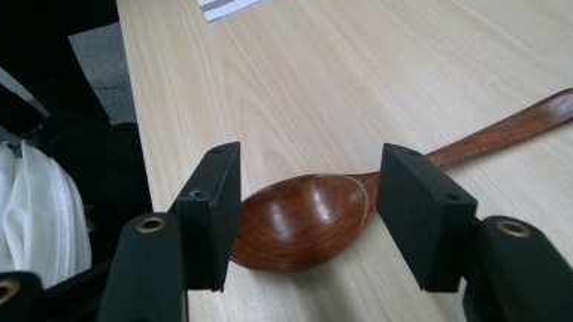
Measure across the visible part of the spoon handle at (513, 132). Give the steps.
Physical span: about 1.3 cm
Edge pixels: (507, 117), (517, 142)
Span in the image = sqrt((517 - 507)^2 + (142 - 117)^2) = 27 px
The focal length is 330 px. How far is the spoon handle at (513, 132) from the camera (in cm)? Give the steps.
Depth = focal length * physical span / span in the image = 330 * 1.3 / 27 = 15.9 cm
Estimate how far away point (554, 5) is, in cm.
19.6
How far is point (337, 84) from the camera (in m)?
0.196
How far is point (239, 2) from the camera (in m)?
0.263
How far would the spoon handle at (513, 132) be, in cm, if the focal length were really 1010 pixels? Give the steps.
Depth = focal length * physical span / span in the image = 1010 * 1.3 / 27 = 48.6 cm
